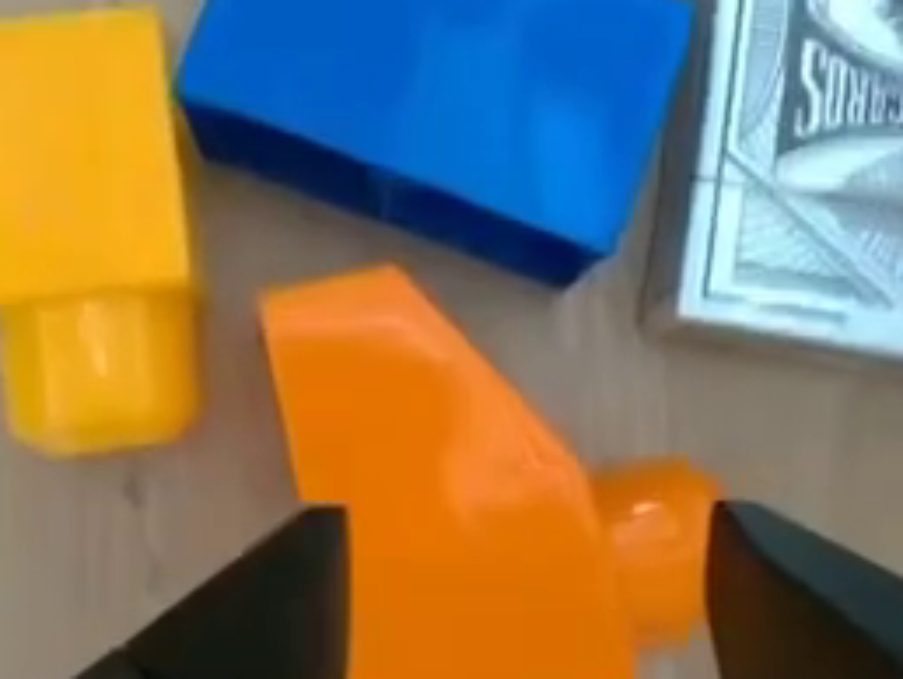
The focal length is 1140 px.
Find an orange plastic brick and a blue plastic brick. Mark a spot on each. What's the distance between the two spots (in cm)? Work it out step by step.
Orange plastic brick: at (47, 85), depth ~ 14.8 cm
Blue plastic brick: at (428, 68), depth ~ 15.2 cm
Offset across the image ~ 5.0 cm
Depth offset = 15.2 - 14.8 = 0.4 cm
Distance = sqrt(offset across the image**2 + depth offset**2) = sqrt(5.0**2 + 0.4**2) = 5.0 cm
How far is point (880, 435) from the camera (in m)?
0.184
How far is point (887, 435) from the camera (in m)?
0.184
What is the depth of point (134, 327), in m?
0.151
